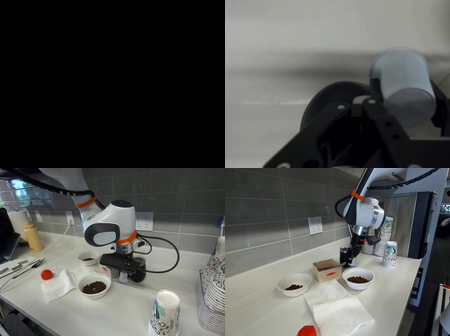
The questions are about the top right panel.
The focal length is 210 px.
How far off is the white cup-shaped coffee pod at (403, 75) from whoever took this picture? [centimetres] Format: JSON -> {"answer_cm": 14.8}
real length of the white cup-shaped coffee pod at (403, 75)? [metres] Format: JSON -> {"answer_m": 0.066}
